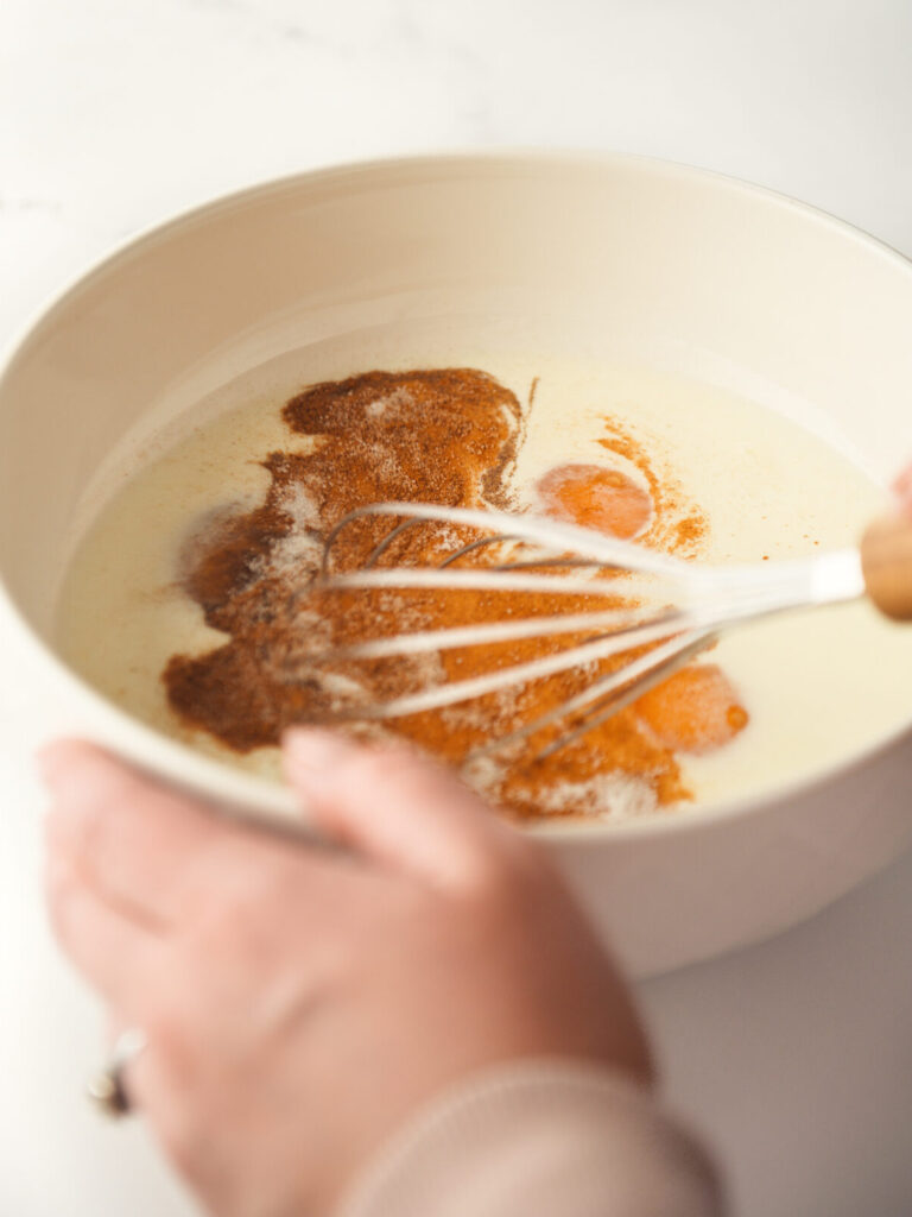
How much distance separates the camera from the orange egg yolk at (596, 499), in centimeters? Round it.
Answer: about 55 centimeters
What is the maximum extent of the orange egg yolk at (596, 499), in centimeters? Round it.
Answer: about 3 centimeters
